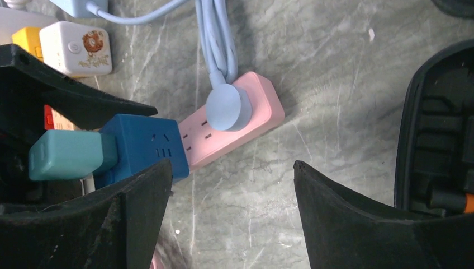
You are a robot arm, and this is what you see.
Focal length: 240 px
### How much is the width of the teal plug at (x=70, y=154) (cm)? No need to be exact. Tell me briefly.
Best guess: 4 cm.

